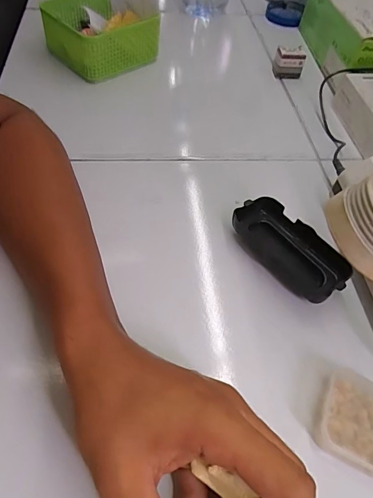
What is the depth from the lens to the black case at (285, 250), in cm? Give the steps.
Opposite edges: (244, 201), (341, 291)
Physical size across the view: about 12.2 cm
Size in pixels = sqrt((341 - 244)^2 + (291 - 201)^2) = 132 px
Focal length: about 380 px
Distance = focal length * physical size / size in pixels = 380 * 12.2 / 132 = 35.1 cm
